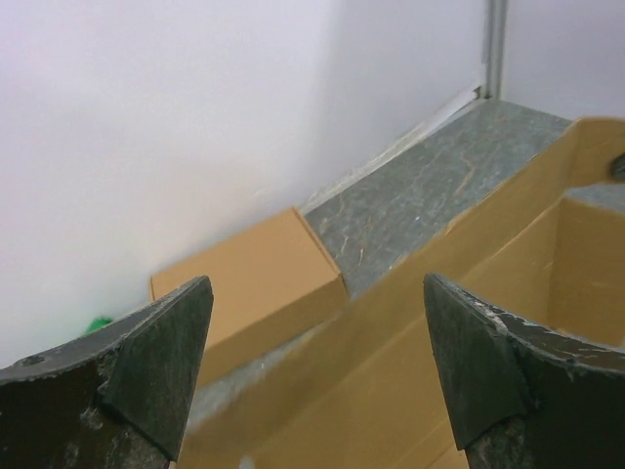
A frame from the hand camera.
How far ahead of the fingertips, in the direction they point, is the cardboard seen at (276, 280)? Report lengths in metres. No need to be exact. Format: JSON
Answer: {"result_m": 0.21}
